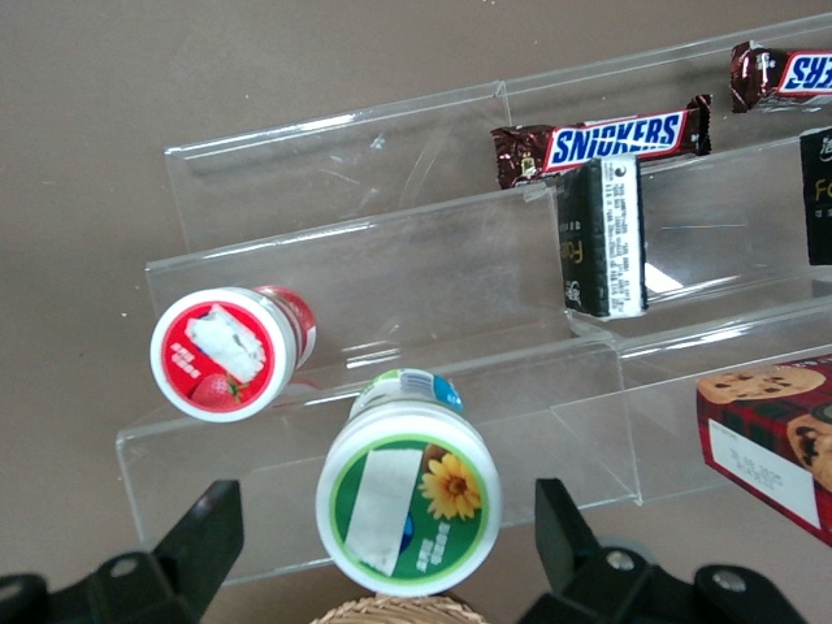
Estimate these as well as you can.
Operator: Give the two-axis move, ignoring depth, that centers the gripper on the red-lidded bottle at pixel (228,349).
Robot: 6.8 centimeters to the left, 3.3 centimeters up
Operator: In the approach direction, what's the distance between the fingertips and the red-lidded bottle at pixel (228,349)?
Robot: About 4.8 centimeters
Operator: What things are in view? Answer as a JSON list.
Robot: ["Snickers bars", "black packets", "white tub with a red label", "white tub with a green label", "cookie box", "clear plastic tiered rack", "woven item", "black gripper fingers"]
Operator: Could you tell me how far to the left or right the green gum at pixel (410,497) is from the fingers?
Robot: 0.6 centimeters to the right
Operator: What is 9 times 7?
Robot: It's 63.
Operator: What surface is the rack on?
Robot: The rack is on a plain brownish-grey surface.
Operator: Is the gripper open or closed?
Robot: The gripper is open, with its two black fingers spread apart.
